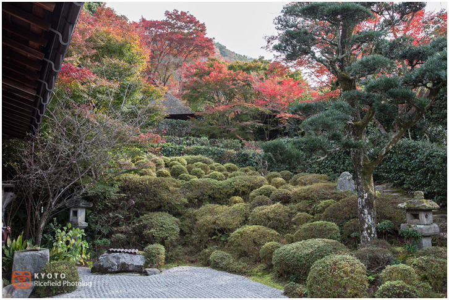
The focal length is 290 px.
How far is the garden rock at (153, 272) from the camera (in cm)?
598.0
